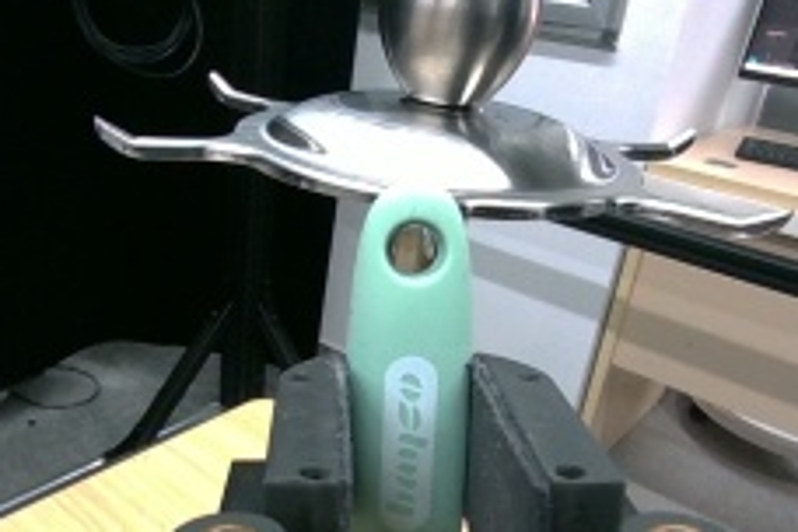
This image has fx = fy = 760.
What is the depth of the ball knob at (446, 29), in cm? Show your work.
True size ≈ 3.0 cm
Edge pixels: (379, 29), (533, 29)
Size in pixels = 533 - 379 = 154 px
Depth = focal length * true size / size in pixels = 760 * 3.0 / 154 = 14.8 cm
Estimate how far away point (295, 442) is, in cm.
8.2
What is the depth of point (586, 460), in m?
0.077
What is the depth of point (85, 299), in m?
1.821
